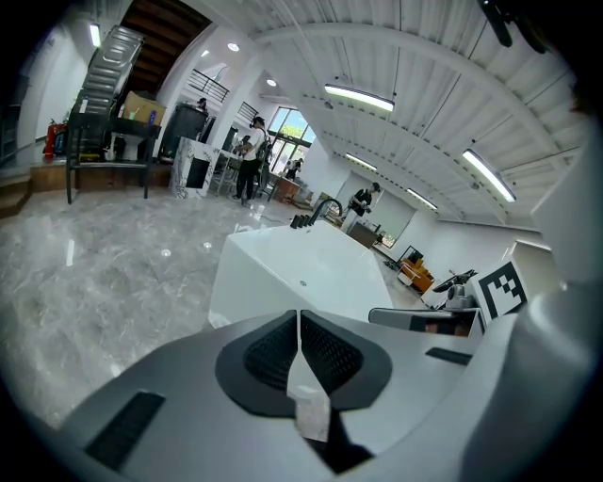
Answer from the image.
depth of pixel (168,238) (cm) ... 93
pixel (417,217) z distance from camera (cm) ... 403
pixel (168,238)–pixel (205,324) distance (cm) ... 81
estimated depth of pixel (349,184) (cm) ... 467
real distance pixel (257,197) to pixel (349,184) (cm) ... 317
